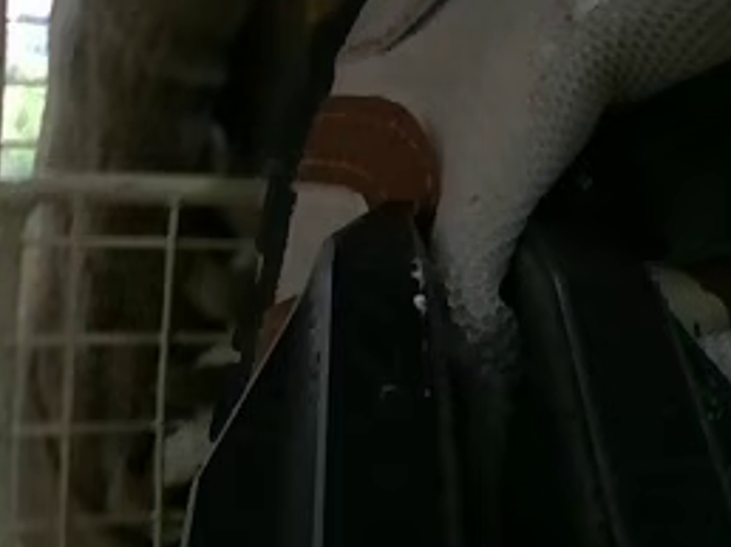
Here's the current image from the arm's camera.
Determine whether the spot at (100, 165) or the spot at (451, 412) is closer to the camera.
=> the spot at (451, 412)
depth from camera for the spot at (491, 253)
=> 8.2 cm
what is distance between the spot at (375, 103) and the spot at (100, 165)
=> 6.6 cm
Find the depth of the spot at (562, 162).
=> 8.4 cm
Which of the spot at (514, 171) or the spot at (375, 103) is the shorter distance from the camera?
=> the spot at (514, 171)
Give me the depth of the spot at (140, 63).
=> 15.2 cm
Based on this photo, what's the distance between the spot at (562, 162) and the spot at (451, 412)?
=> 2.4 cm
